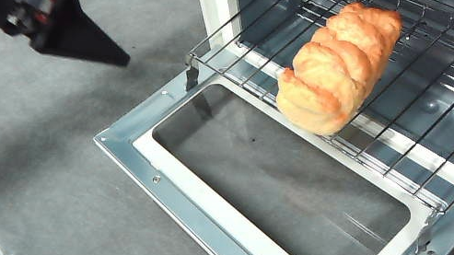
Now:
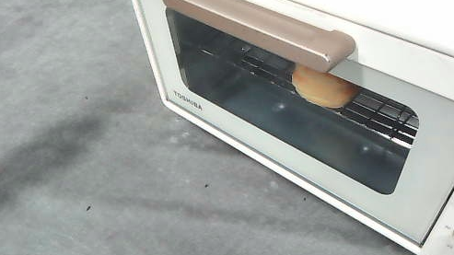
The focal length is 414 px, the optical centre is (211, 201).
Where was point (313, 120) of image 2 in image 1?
hidden
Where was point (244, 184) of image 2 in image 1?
[294, 140]
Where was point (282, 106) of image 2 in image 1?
hidden
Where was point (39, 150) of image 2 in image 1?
[86, 99]
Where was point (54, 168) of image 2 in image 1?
[101, 118]
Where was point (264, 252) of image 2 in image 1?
[312, 211]
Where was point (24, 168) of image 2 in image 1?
[72, 117]
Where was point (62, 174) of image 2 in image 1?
[108, 124]
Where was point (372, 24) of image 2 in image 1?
out of view
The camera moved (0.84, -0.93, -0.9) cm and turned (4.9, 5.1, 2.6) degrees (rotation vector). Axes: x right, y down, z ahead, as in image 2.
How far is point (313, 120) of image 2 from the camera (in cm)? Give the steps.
In image 1: hidden, so can't triangulate
Estimated depth ≈ 42.2 cm
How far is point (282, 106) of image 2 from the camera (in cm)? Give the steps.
In image 1: hidden, so can't triangulate
Estimated depth ≈ 43.9 cm
